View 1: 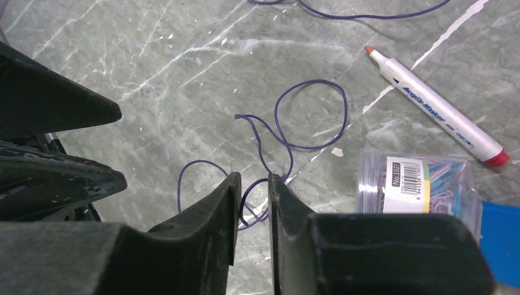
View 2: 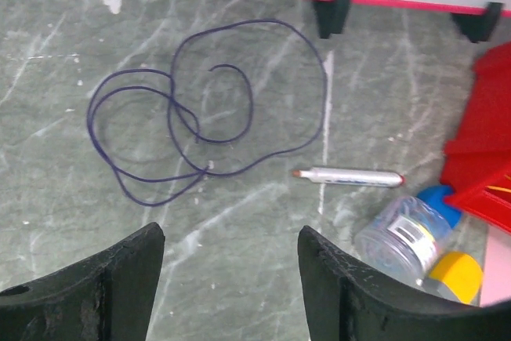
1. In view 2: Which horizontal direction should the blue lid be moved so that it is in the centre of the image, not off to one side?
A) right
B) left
B) left
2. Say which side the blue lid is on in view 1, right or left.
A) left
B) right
B) right
